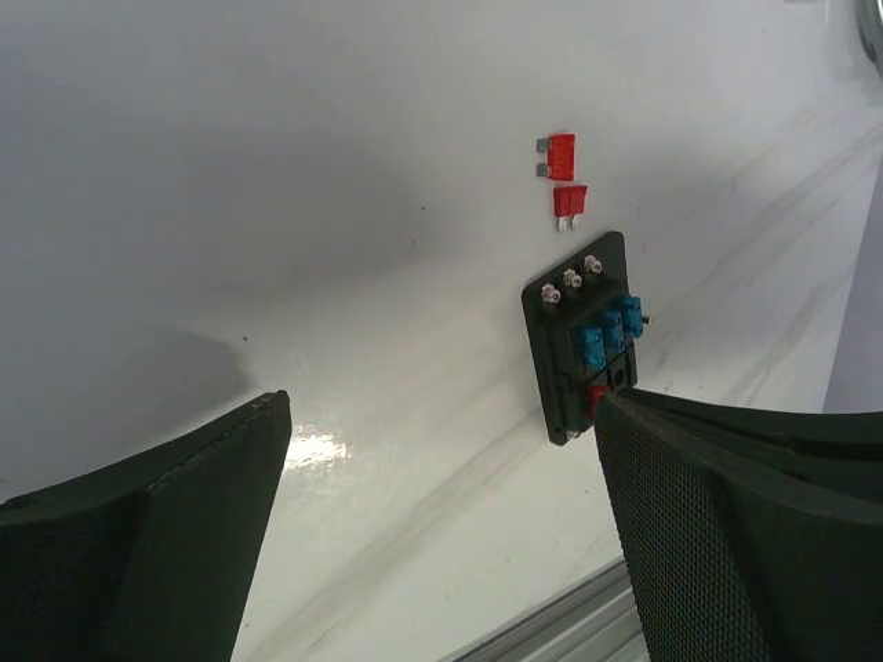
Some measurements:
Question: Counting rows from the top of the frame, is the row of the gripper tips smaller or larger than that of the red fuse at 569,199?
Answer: larger

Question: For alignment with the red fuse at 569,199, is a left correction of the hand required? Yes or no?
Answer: no

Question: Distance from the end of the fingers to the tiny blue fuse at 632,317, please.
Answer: 0.137 meters

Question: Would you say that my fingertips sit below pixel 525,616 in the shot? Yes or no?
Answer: no

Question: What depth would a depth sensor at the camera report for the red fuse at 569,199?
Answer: 0.230 meters

